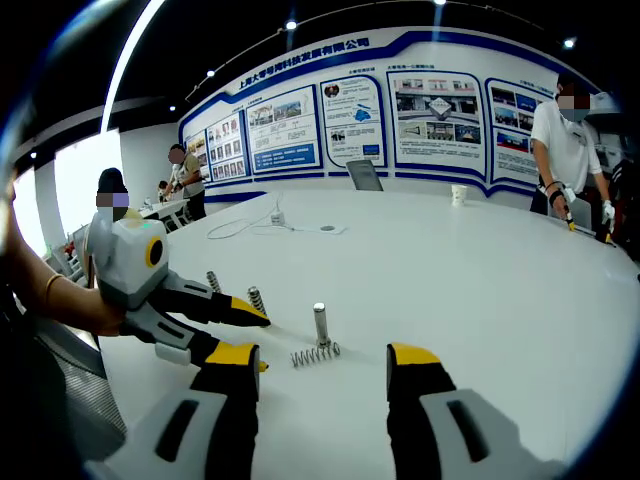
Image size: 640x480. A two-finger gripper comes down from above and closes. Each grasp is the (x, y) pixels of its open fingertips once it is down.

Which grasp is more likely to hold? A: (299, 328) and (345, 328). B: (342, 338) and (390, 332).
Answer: A

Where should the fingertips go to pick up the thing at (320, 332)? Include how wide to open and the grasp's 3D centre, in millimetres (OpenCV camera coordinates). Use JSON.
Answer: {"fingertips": [[308, 326], [336, 328]], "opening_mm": 30, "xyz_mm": [-1, 85, 212]}

